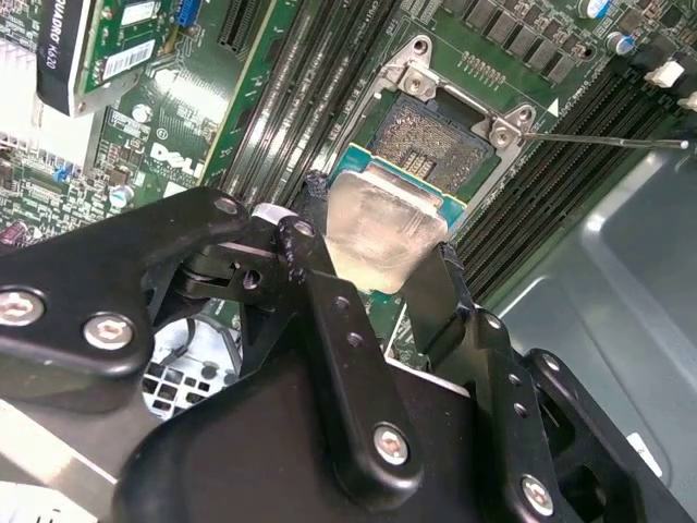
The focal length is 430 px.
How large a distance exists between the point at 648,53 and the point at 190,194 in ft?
0.561

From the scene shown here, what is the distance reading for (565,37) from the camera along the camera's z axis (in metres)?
0.171

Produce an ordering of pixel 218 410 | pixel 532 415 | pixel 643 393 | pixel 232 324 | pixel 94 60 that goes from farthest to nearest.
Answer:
pixel 232 324, pixel 643 393, pixel 94 60, pixel 532 415, pixel 218 410

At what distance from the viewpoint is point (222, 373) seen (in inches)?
12.29

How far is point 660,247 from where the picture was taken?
0.592ft

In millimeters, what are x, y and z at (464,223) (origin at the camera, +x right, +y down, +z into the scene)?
(61, -18, 222)

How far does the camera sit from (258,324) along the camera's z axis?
10.7cm

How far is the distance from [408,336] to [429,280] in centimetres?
13.3

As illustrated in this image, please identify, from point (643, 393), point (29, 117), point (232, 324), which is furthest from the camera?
point (232, 324)

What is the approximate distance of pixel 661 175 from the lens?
0.194 meters

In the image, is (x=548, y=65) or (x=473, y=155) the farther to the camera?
(x=473, y=155)

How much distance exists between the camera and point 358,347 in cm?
7.8

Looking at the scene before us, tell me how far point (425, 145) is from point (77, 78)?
13.5 cm

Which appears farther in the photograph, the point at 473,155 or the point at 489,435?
the point at 473,155

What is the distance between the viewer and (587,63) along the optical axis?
0.178 m

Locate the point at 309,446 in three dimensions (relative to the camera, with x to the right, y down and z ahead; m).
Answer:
(-0.005, 0.027, 0.063)

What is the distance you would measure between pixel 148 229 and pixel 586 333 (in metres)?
0.187

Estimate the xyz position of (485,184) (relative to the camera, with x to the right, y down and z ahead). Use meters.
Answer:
(0.067, -0.036, 0.208)

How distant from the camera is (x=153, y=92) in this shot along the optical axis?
18.6 cm

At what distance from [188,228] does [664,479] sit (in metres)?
0.169

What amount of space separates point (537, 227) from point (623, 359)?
7.6 centimetres

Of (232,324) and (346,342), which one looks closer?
(346,342)

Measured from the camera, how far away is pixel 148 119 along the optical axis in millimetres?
192
